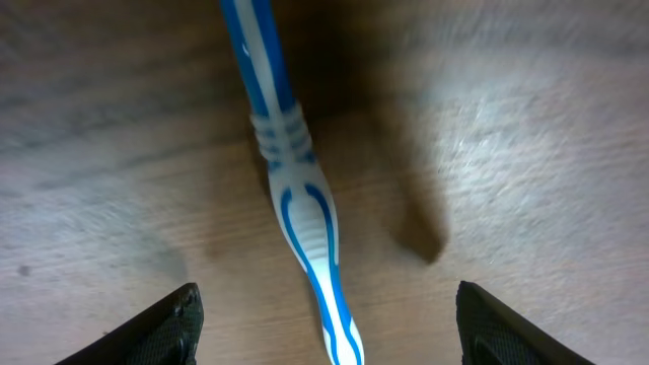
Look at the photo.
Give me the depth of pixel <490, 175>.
3.3 in
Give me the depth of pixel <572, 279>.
4.5 in
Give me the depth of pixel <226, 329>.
4.8 in
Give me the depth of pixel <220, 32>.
2.4 in
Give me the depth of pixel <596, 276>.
4.4 in
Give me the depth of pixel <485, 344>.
2.9 in
